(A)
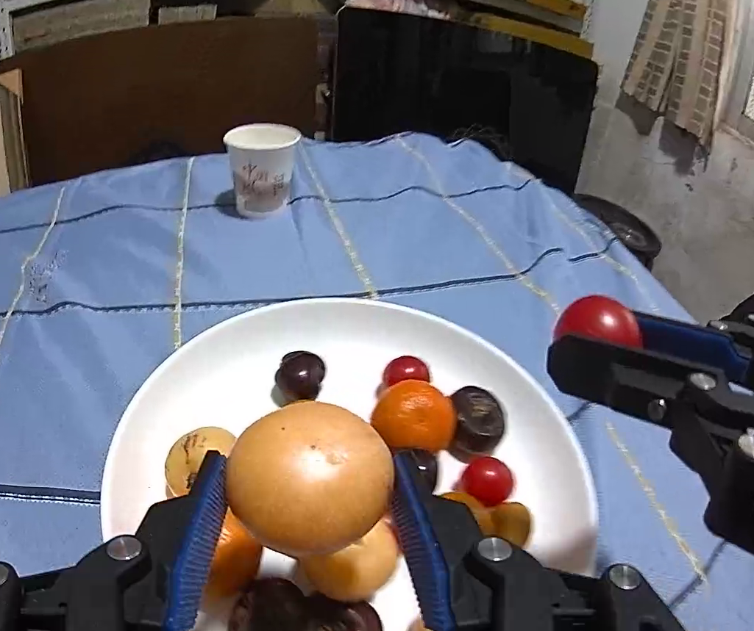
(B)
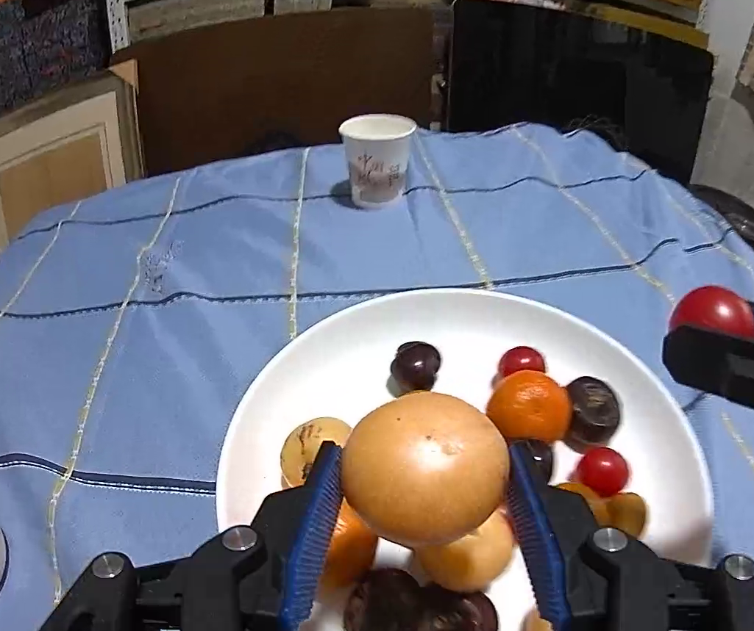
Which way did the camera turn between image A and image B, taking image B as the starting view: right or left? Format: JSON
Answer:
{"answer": "right"}
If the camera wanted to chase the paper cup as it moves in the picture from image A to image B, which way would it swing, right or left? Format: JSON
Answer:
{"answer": "right"}
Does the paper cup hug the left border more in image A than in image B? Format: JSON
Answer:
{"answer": "yes"}
